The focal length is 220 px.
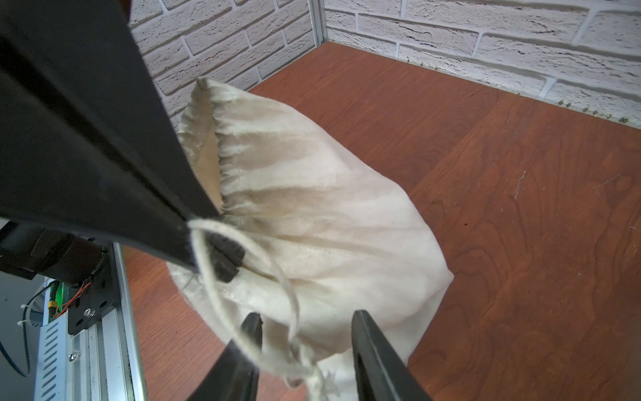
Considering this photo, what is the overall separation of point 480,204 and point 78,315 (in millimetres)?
597

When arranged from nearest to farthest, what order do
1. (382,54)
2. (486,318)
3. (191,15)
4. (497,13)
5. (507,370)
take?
(507,370)
(486,318)
(497,13)
(191,15)
(382,54)

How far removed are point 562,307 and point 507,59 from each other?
0.413m

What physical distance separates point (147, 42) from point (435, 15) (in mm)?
633

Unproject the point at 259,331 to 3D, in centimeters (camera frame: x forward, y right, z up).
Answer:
(7.9, -1.7, -4.4)

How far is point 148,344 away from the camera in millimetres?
296

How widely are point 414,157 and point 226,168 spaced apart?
35.1 centimetres

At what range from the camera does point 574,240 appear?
0.262 meters

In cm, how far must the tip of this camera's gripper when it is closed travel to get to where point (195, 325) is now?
27.3

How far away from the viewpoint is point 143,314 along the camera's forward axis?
0.321 metres

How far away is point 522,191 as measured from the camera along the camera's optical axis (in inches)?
12.10

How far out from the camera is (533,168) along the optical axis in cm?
32.3

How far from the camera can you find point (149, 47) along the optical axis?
1.687 feet

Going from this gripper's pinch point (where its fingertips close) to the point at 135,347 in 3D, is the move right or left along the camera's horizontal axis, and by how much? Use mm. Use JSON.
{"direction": "left", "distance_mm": 230}

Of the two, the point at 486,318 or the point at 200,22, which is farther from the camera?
the point at 200,22

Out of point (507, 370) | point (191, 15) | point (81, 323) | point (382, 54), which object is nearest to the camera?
point (507, 370)

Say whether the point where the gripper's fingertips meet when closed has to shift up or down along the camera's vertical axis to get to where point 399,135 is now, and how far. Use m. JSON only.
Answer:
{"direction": "up", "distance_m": 0.157}

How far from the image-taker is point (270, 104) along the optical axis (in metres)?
0.111

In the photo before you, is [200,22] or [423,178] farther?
[200,22]

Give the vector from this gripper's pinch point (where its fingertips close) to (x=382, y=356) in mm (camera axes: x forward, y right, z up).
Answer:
(-24, 23, 4)

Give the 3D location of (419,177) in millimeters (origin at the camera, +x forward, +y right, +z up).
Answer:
(354, 174, 29)

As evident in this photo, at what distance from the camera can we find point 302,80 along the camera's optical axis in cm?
60.0

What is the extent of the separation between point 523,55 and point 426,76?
0.159m

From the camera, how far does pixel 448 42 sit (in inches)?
19.08

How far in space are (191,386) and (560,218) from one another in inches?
18.94

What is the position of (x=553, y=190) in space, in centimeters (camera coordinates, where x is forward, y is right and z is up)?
(29.9, 32.5, 0.8)

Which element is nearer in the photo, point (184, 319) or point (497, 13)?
point (184, 319)
